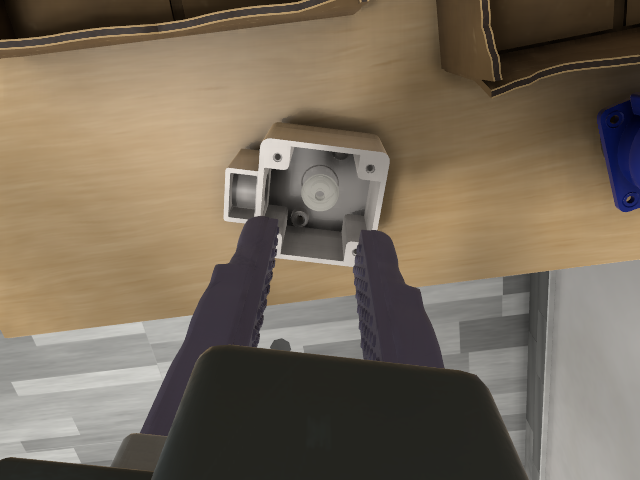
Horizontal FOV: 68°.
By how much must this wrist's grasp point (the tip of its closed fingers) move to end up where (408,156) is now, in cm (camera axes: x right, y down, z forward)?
(4.5, -4.3, 6.5)

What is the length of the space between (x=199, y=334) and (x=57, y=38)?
0.361ft

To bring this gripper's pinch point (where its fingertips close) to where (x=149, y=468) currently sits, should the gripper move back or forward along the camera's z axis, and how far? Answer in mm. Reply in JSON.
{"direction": "back", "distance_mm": 101}

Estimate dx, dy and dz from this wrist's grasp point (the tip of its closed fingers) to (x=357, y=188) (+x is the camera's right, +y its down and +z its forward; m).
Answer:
(0.020, -0.028, 0.069)

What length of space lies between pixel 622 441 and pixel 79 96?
0.946 meters

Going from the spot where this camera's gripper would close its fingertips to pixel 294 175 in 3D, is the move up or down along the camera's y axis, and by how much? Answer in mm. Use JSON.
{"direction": "up", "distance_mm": 34}

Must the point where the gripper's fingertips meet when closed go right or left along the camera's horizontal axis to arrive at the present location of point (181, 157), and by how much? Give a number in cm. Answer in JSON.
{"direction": "left", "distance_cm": 6.8}

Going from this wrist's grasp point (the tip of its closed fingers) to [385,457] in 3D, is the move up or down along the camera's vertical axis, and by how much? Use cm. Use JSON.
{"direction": "down", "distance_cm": 1.6}

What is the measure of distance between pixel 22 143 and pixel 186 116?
0.276ft

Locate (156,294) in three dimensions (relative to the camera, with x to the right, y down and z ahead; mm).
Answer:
(-93, 31, 268)

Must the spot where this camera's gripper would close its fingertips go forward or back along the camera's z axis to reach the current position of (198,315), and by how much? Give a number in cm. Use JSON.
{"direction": "back", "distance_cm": 6.2}

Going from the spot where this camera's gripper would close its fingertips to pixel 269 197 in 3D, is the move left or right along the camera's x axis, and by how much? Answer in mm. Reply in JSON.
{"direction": "left", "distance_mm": 25}

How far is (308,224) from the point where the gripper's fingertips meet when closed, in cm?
7.8

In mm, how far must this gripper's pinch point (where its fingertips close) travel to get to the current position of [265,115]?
88

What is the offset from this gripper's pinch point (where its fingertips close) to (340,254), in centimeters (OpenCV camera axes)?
(1.1, 0.5, 5.3)

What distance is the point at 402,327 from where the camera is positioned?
0.367ft

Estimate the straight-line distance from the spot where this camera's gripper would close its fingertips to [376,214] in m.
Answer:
0.047

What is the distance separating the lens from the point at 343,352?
3.925ft

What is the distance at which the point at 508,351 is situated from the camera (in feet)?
3.897

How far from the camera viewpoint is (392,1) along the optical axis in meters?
0.206
